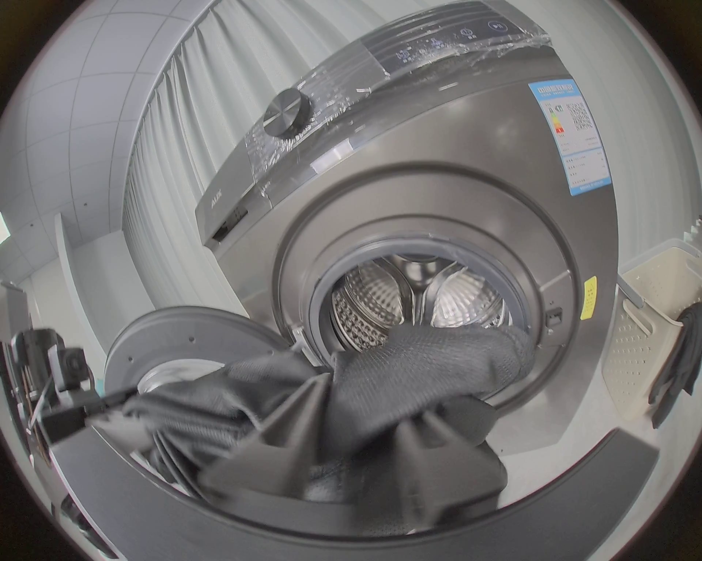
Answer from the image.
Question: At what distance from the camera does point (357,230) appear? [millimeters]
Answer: The camera is 218 millimeters from point (357,230).

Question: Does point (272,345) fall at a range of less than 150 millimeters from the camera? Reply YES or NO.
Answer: NO.

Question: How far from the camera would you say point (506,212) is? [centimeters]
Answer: Maybe 14.7 centimeters.

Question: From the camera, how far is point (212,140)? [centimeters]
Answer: I'd say 77.3 centimeters.

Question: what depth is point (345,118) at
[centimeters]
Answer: 15.2 centimeters from the camera.

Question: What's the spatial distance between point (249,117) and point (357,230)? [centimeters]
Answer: Close to 100.3 centimeters.

